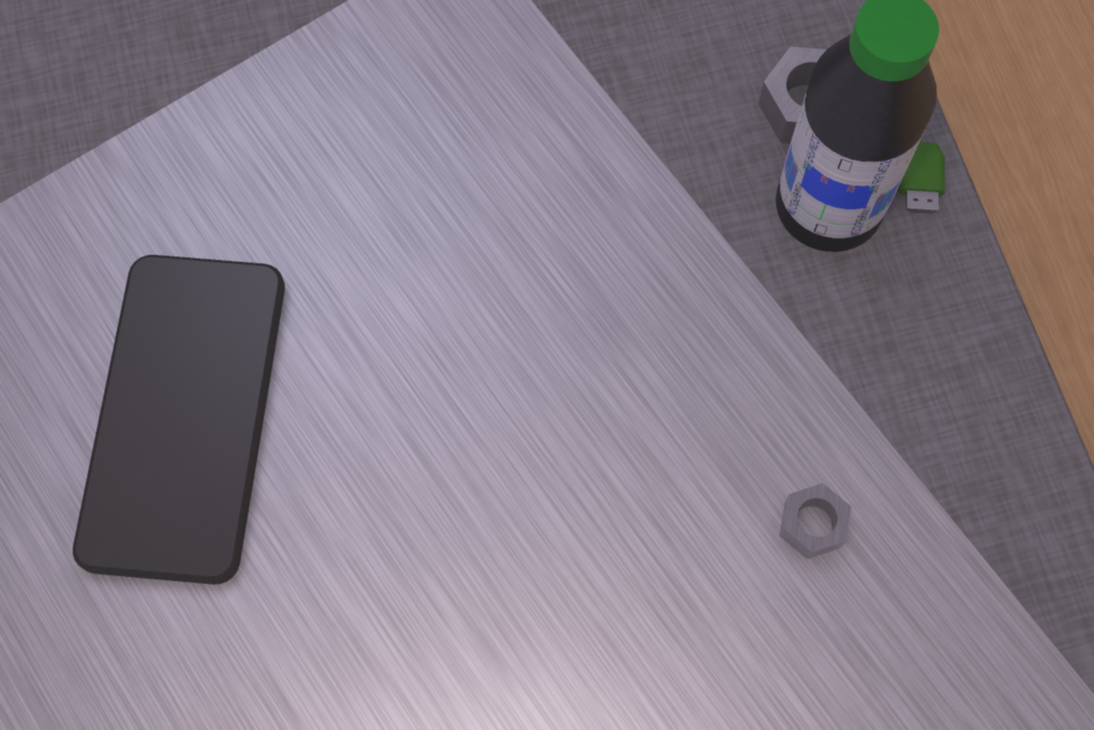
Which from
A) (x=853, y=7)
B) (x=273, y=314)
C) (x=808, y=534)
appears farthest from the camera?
(x=853, y=7)

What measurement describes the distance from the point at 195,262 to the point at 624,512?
0.218 m

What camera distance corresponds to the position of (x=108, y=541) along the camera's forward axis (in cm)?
61.5

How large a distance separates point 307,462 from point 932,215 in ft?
0.978

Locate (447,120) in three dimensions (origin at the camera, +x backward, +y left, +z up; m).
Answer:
(-0.690, 0.046, 0.113)

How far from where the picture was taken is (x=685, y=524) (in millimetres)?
624

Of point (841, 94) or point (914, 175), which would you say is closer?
point (841, 94)

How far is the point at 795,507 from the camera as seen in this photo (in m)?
0.612

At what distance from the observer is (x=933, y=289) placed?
0.660 meters

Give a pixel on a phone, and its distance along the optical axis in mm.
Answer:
(180, 420), 633 mm

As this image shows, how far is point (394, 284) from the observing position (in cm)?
66.3

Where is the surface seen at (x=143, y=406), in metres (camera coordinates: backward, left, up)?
(-0.635, 0.172, -0.018)

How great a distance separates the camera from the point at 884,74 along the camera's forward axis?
1.784 feet

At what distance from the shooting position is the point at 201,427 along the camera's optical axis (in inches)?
24.88

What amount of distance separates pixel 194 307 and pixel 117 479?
82 mm

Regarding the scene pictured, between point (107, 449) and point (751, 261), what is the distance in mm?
290

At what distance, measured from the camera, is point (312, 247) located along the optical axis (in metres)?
0.669

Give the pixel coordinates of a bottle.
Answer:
(859, 126)

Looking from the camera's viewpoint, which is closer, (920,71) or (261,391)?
(920,71)
